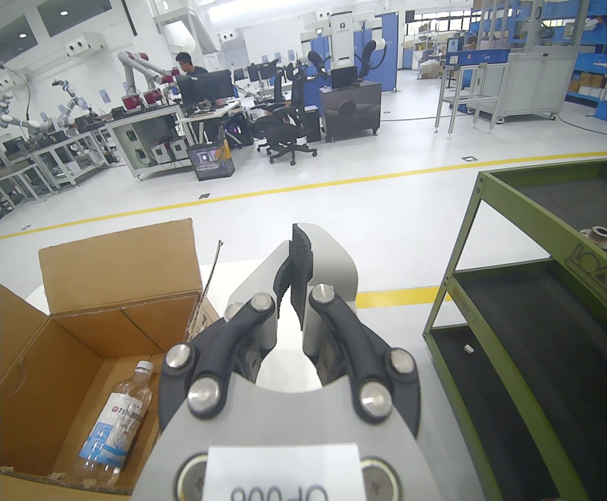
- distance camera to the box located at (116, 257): 0.37 m.
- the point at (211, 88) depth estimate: 2.95 m.
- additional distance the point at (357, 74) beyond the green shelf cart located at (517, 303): 2.31 m.
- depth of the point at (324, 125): 3.22 m.
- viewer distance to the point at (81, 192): 3.57 m.
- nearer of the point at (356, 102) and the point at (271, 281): The point at (271, 281).
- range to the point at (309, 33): 2.75 m.
